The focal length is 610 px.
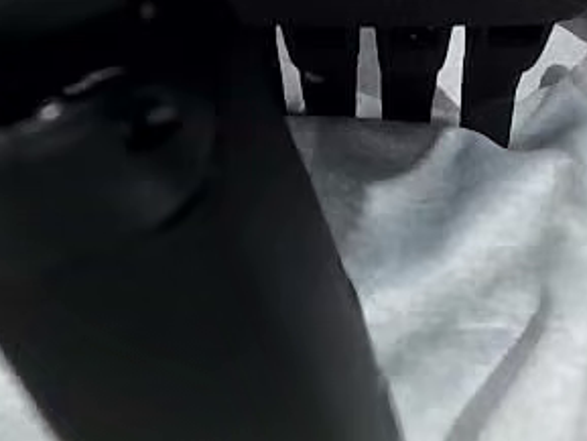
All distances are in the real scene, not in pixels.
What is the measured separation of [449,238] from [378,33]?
3.9cm

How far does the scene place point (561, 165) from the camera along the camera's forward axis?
0.103m

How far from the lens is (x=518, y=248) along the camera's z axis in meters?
0.099

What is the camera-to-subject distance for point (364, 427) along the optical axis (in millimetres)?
75

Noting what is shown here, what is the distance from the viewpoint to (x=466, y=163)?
106 millimetres

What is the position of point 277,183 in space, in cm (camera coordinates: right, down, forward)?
(-0.2, -0.4, 6.1)

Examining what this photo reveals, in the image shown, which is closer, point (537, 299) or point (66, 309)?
point (66, 309)

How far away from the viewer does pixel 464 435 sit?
97 mm

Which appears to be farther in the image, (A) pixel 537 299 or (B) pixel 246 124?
(A) pixel 537 299

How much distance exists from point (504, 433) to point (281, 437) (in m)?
0.046

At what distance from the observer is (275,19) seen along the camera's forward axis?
0.218 feet

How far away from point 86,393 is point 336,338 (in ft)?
0.084

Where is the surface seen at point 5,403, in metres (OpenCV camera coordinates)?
(-0.051, 0.032, 0.118)

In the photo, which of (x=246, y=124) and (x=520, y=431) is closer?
(x=246, y=124)

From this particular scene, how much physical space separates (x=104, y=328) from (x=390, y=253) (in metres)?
0.054

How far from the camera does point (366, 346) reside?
7.7 centimetres

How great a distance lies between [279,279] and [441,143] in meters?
0.060

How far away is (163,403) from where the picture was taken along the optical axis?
0.061 metres

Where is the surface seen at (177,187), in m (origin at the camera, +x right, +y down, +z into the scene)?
(-0.010, -0.003, 0.052)

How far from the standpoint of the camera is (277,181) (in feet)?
0.199
